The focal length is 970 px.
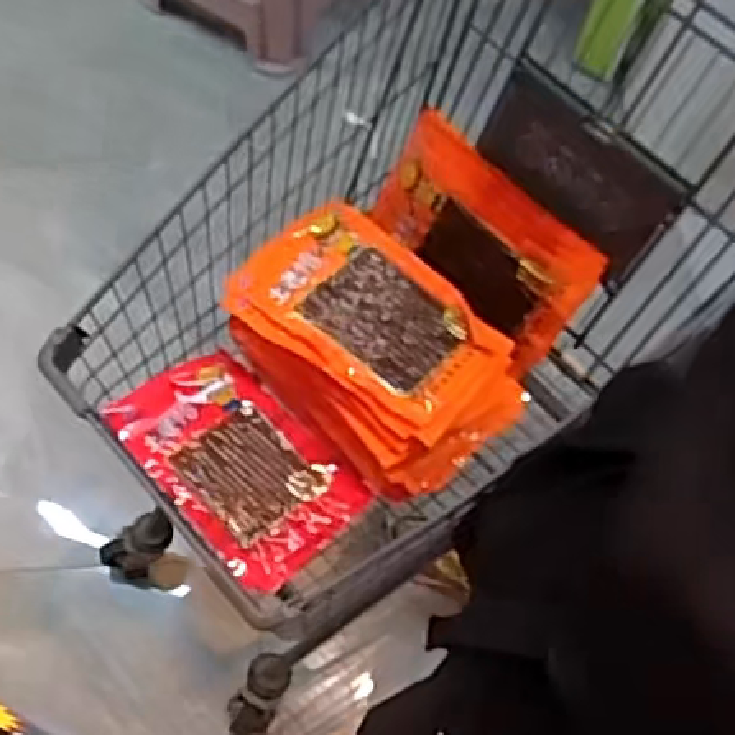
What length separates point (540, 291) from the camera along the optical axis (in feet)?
3.703

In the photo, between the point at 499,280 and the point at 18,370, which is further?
the point at 18,370

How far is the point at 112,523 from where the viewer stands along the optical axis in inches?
57.77

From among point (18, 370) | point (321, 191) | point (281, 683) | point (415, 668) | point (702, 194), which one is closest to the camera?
point (702, 194)

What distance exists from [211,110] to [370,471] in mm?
1022

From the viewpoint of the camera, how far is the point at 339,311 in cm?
105.8

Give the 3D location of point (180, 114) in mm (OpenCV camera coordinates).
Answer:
(-352, -464, 1814)

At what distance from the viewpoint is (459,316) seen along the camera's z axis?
108.9 cm

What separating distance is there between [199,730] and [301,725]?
153 millimetres

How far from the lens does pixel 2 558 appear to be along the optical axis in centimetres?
141.2

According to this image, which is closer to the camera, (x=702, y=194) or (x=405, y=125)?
(x=702, y=194)

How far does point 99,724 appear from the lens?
1.351 m

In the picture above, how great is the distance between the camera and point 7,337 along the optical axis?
62.57 inches

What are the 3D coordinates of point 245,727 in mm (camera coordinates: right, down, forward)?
(-171, 507, 1310)

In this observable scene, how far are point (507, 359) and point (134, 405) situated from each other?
1.379 ft

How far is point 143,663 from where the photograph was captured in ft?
4.601

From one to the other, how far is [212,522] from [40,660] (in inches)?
21.29

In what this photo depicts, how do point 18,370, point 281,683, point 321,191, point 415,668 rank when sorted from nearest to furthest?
1. point 321,191
2. point 281,683
3. point 415,668
4. point 18,370

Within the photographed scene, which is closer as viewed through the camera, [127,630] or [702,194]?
[702,194]

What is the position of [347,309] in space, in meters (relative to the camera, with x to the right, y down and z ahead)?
(-0.025, -0.060, 1.063)

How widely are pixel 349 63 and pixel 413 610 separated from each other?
80.6 centimetres

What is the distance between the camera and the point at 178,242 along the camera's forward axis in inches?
38.02

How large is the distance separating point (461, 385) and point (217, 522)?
0.297 meters
